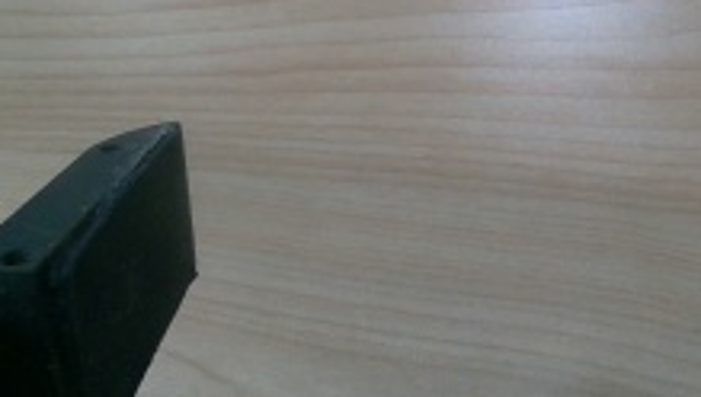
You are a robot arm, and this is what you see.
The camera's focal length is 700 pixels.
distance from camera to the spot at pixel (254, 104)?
About 17.5 cm.
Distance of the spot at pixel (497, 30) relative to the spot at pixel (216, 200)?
About 8.7 cm.
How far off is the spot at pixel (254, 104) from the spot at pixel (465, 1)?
About 6.8 cm.
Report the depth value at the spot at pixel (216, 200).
About 15.8 cm.
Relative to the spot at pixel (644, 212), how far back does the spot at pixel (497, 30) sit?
About 4.0 cm.
